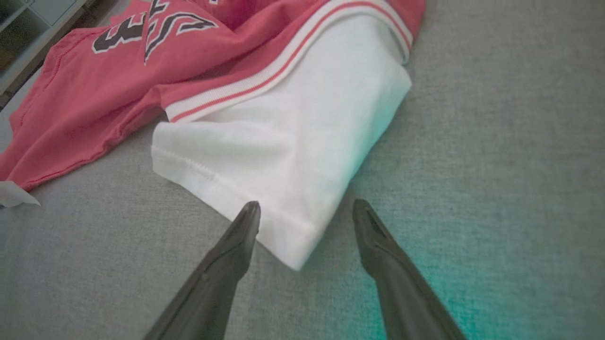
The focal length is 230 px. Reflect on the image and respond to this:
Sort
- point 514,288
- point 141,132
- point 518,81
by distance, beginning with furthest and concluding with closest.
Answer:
point 141,132 > point 518,81 > point 514,288

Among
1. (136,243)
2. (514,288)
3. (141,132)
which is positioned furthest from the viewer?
(141,132)

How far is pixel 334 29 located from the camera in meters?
0.105

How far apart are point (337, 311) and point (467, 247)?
0.057 m

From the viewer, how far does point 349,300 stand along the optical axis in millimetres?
94

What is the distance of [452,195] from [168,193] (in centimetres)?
14.9

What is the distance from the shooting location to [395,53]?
0.114 meters

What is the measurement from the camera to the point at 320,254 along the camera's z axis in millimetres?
102

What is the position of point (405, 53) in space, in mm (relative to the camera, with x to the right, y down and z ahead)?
(53, -70, 119)

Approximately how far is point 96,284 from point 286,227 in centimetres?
13.1

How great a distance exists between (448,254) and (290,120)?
0.094m

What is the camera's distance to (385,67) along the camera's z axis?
0.094 metres

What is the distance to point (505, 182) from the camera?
91 mm

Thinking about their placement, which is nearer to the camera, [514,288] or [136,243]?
[514,288]

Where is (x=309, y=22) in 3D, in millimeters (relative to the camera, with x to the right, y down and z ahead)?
(4, -86, 119)

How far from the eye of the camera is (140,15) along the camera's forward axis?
0.598 ft

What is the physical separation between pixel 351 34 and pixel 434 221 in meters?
0.086

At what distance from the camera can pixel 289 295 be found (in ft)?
0.333

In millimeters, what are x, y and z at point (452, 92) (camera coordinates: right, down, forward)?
(72, -46, 110)

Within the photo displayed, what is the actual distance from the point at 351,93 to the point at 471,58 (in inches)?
2.93

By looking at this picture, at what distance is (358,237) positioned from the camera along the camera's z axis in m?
0.089

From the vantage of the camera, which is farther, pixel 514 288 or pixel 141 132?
pixel 141 132

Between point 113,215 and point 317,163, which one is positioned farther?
point 113,215
